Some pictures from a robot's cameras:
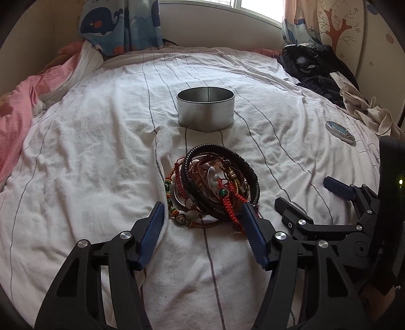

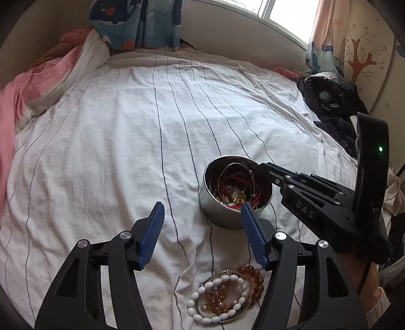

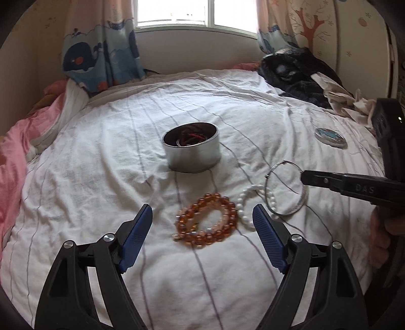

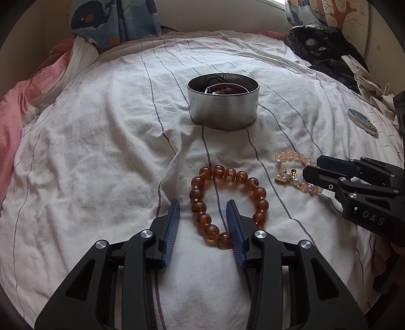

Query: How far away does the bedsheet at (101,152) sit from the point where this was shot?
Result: The distance between the camera and the bedsheet at (101,152) comes out to 145 millimeters.
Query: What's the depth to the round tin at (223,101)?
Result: From the viewpoint of this photo, the round tin at (223,101) is 162 millimeters away.
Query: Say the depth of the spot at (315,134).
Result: From the lens, the spot at (315,134) is about 186 millimeters away.
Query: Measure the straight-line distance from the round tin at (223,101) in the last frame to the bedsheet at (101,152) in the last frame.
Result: In the real scene, the round tin at (223,101) in the last frame and the bedsheet at (101,152) in the last frame are separated by 146 millimeters, point to point.
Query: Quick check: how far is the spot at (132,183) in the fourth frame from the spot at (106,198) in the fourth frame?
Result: distance from the spot at (132,183) in the fourth frame to the spot at (106,198) in the fourth frame is roughly 28 millimeters
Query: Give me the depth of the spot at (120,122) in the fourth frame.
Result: The depth at the spot at (120,122) in the fourth frame is 167 millimeters.
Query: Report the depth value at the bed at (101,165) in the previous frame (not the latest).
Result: The camera sees the bed at (101,165) in the previous frame (not the latest) at a depth of 235 millimeters.
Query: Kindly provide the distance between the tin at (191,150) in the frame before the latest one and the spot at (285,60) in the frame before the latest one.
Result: The estimated distance from the spot at (285,60) in the frame before the latest one to the tin at (191,150) in the frame before the latest one is 853 millimeters.
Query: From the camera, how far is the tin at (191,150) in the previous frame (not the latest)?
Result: The tin at (191,150) in the previous frame (not the latest) sits 228 millimeters from the camera.
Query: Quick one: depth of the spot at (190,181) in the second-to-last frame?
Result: The distance between the lens and the spot at (190,181) in the second-to-last frame is 229 millimeters.
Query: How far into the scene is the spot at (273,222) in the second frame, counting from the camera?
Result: Looking through the camera, the spot at (273,222) in the second frame is about 208 millimeters away.
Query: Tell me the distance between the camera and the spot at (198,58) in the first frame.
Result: As far as I can tell, the spot at (198,58) in the first frame is 669 millimeters from the camera.
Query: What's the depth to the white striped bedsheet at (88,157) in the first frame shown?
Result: The depth at the white striped bedsheet at (88,157) in the first frame shown is 166 millimeters.
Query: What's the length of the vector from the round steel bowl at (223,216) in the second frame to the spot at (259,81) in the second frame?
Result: The segment joining the round steel bowl at (223,216) in the second frame and the spot at (259,81) in the second frame has a length of 722 millimeters.
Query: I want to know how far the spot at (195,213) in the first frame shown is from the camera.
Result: Relative to the camera, the spot at (195,213) in the first frame shown sits at a depth of 132 millimeters.
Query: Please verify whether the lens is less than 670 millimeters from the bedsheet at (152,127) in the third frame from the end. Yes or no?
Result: yes
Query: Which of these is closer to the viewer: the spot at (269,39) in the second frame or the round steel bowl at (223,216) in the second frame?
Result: Of the round steel bowl at (223,216) in the second frame and the spot at (269,39) in the second frame, the one nearer the lens is the round steel bowl at (223,216) in the second frame.
